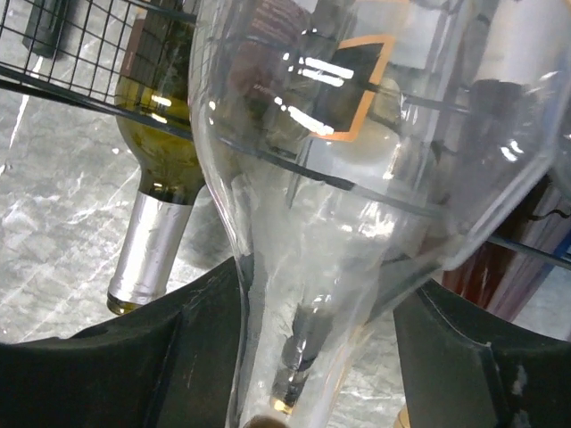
From the fingertips, the distance to the gold-capped bottle @ 153,84 comes to 0.112 meters.
The wine rack @ 66,75 is located 0.230 meters from the end effector's fingertips.
